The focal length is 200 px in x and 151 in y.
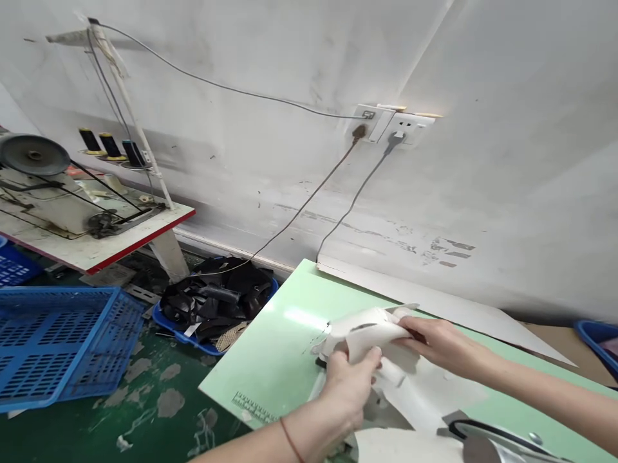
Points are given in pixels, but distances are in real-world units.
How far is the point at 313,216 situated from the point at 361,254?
0.339 m

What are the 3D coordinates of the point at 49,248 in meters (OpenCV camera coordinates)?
(-0.893, 0.077, 0.558)

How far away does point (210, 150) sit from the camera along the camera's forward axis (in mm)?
684

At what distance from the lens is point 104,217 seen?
2.150 ft

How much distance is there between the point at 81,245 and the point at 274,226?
0.727 metres

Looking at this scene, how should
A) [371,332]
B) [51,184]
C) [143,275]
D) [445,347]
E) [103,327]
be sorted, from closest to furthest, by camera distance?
1. [445,347]
2. [371,332]
3. [51,184]
4. [103,327]
5. [143,275]

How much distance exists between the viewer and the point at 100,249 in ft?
1.947

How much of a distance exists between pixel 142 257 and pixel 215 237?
0.737 m

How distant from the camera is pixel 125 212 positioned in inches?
29.74

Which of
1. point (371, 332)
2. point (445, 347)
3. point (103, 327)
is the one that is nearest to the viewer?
point (445, 347)

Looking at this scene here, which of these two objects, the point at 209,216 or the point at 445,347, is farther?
the point at 209,216

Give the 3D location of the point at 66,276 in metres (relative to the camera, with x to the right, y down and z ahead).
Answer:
(-1.822, 0.457, 1.243)

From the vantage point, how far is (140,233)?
694 millimetres

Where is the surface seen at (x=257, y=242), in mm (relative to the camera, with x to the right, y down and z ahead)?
(-295, 85, 1103)

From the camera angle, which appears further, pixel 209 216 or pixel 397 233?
pixel 209 216

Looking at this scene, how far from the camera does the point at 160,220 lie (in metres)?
0.769

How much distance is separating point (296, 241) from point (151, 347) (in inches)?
45.08

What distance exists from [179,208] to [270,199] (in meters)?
0.432

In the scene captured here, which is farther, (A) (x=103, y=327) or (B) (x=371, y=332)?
(A) (x=103, y=327)

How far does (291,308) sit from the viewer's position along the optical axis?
2.028 ft

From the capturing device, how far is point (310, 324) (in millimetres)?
598

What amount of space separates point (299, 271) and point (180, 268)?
2.829 feet

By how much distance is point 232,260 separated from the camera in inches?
53.25
